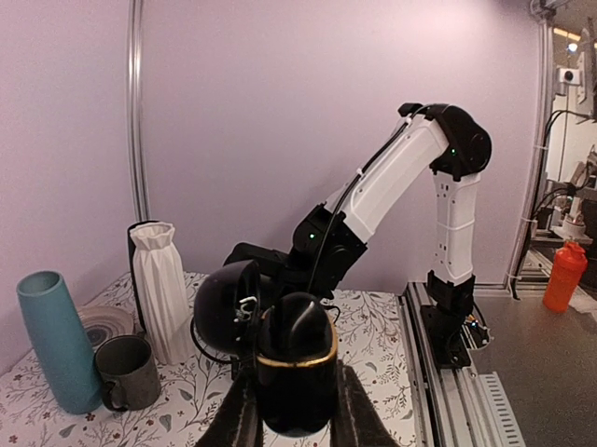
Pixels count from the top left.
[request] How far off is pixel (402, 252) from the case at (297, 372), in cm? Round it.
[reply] 74 cm.
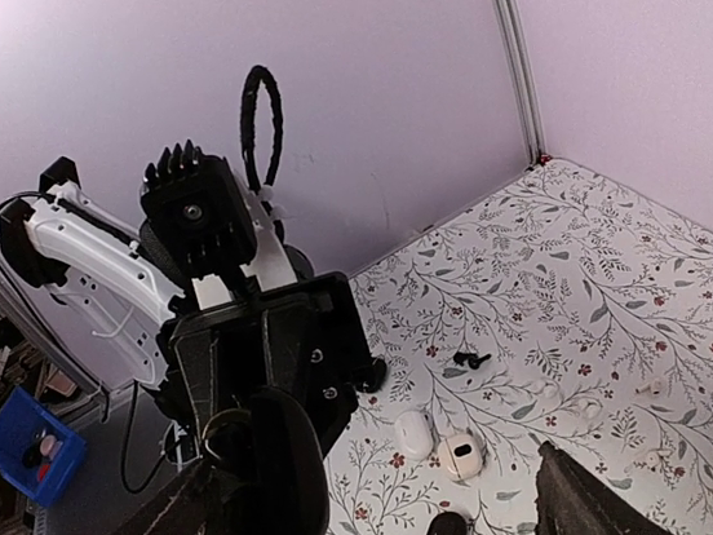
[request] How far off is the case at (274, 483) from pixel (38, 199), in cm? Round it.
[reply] 38 cm.
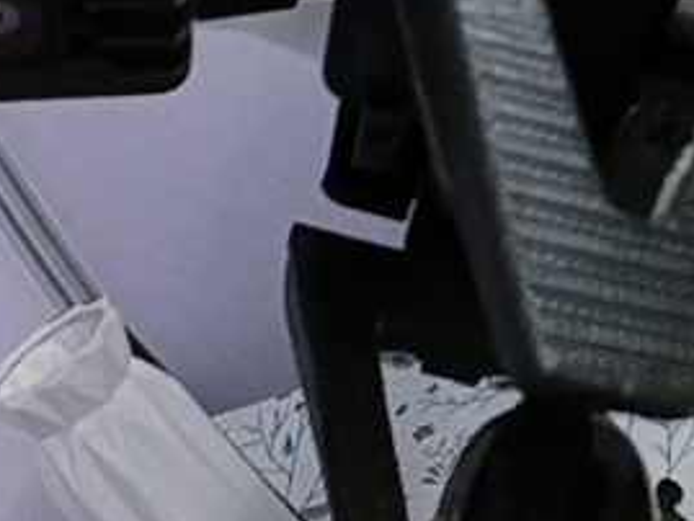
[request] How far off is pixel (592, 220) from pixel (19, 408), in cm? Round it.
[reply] 30 cm.
